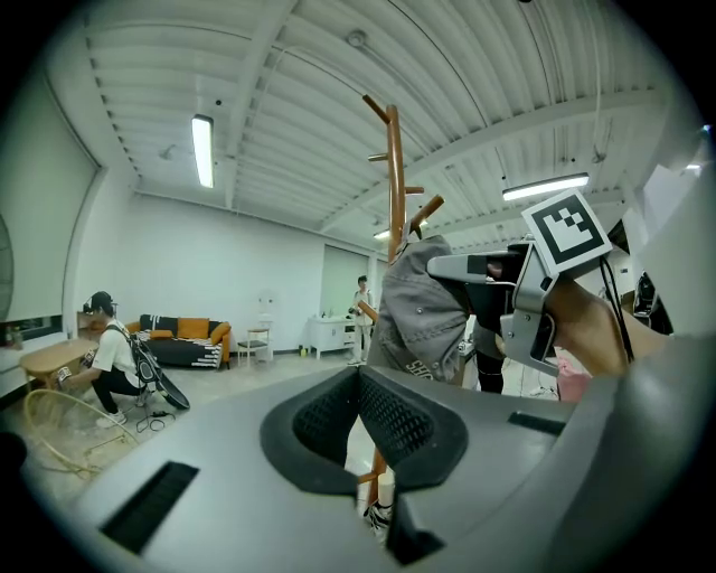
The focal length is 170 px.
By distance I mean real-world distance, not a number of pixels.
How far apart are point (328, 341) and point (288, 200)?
3.889 metres

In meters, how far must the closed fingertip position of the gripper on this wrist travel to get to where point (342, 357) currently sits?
4.897

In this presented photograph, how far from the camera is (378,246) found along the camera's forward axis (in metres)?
6.425

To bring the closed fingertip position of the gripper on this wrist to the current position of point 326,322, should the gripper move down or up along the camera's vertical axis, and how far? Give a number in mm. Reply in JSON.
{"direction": "down", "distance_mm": 1012}

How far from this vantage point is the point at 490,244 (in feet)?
16.543

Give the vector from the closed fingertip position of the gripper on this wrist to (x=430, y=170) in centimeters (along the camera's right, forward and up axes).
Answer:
(106.1, 204.6, 178.2)

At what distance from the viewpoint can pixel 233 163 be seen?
2.069m

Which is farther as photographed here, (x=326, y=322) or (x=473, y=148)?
(x=326, y=322)

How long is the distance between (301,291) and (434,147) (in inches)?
179.77

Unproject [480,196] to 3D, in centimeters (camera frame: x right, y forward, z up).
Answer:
(258.7, 291.2, 189.7)

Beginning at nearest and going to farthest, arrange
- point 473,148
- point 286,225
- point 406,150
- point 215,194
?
point 473,148
point 406,150
point 215,194
point 286,225

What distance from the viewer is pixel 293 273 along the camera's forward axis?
15.269 ft

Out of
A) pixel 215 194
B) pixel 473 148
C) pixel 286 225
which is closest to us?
pixel 473 148

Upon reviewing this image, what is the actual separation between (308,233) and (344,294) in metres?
2.376

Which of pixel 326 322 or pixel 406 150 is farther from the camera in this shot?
pixel 326 322

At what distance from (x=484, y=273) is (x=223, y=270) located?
4.799 m

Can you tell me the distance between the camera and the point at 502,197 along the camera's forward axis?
2.766 m

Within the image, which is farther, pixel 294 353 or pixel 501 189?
pixel 294 353

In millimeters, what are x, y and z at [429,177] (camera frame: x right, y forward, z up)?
(1265, 2638, 1957)

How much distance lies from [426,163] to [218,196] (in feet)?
14.548

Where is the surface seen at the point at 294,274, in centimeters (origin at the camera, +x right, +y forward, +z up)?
(-185.1, 467.8, 29.8)

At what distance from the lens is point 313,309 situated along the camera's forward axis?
5.039 meters

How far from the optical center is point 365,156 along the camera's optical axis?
232.9 centimetres

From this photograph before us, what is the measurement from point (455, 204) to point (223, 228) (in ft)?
18.454

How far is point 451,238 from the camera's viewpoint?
5.102 metres

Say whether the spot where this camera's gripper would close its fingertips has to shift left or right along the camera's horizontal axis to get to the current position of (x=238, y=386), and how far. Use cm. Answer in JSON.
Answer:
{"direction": "left", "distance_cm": 206.2}

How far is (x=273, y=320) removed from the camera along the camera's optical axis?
4233 millimetres
